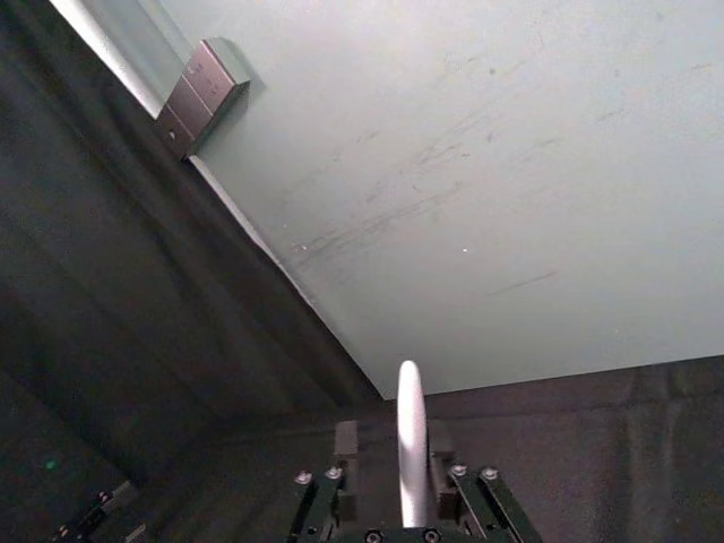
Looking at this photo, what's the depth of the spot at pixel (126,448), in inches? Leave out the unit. 34.4
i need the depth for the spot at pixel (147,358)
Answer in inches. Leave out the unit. 35.9
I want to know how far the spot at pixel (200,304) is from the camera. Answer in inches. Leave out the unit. 37.8
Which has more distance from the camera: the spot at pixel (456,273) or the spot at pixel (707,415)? spot at pixel (456,273)
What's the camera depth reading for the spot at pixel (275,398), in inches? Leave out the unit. 39.9
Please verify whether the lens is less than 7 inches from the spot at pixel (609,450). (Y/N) N.
